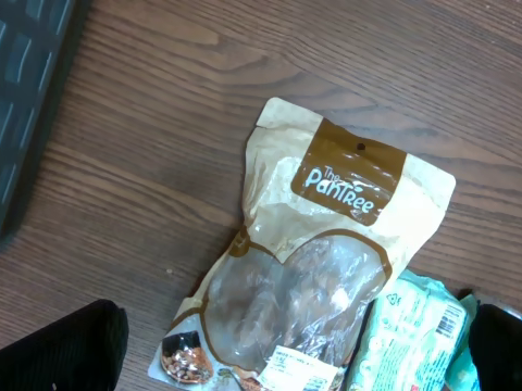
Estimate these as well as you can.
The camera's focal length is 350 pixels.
what is distance of the brown Pantree pouch @ (x=347, y=199) to the camera
Options: 0.162 m | 0.252 m
-> 0.252 m
What lateral offset do the fingertips have to make up to be aligned with the brown Pantree pouch @ (x=347, y=199)?
Options: left: 0.039 m | right: 0.039 m
-> right: 0.039 m
